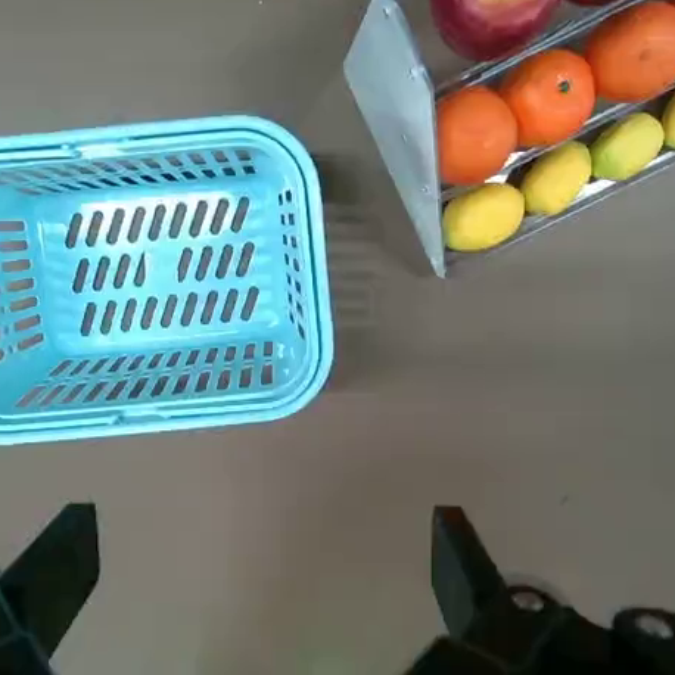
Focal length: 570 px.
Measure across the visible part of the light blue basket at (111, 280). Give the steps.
Real size ≈ 23.0 cm
Opposite edges: (96, 130), (124, 432)
Size in pixels = √((124 - 96)² + (432 - 130)²) = 303 px
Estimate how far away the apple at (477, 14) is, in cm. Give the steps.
Real size ≈ 7.0 cm
Opposite edges: (432, 14), (551, 14)
Size in pixels = 551 - 432 = 119 px
Distance = focal length · real size / size in pixels = 570 · 7.0 / 119 = 33.5 cm
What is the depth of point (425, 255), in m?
0.612
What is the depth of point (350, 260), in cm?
61.1
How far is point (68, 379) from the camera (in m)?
0.542
